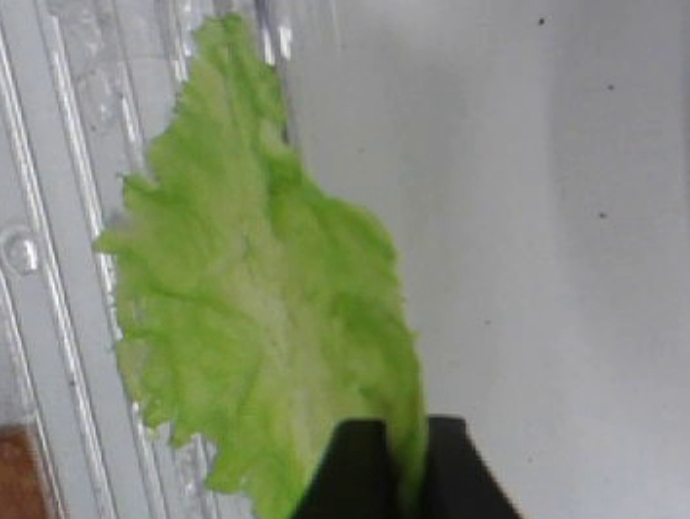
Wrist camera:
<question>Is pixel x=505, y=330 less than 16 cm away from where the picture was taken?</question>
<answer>no</answer>
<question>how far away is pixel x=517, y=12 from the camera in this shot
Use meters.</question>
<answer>around 0.178 m</answer>
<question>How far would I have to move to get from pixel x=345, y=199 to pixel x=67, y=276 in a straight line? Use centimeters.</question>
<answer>around 6.0 cm</answer>
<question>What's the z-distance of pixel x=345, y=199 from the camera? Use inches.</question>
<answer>around 7.5 in</answer>
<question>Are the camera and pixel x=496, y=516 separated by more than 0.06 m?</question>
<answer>yes</answer>
